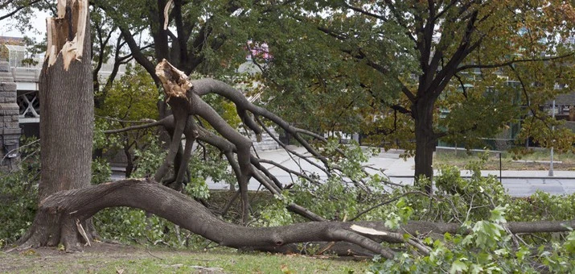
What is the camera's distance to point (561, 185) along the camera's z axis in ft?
153

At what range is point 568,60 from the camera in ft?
109

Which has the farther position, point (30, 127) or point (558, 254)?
point (30, 127)

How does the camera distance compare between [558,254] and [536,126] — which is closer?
[558,254]

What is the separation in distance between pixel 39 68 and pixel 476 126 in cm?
2424

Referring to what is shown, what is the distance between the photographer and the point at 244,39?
2564 centimetres

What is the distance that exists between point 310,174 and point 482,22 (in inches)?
470

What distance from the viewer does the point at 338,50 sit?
101ft

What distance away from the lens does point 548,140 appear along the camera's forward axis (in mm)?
34851

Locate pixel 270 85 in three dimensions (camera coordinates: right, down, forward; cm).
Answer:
(-35, -106, 2799)

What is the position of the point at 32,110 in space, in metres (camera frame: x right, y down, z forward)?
(-10.50, -1.11, 55.76)

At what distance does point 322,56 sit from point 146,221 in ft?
42.2

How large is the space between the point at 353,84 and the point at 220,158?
10.0 meters

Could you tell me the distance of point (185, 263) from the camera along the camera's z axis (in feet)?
40.3

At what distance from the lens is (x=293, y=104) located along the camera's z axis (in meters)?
27.7

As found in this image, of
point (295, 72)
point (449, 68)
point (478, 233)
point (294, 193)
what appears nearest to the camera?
point (478, 233)

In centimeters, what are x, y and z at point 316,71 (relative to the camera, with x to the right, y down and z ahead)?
(60, -136, 2806)

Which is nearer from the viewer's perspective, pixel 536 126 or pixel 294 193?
pixel 294 193

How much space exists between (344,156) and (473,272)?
409 inches

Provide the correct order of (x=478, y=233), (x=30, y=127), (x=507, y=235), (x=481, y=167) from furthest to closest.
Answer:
(x=30, y=127)
(x=481, y=167)
(x=507, y=235)
(x=478, y=233)

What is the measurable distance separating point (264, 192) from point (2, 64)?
20.4m

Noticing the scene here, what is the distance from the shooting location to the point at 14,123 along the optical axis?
48.2 meters

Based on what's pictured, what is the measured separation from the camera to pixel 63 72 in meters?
14.7
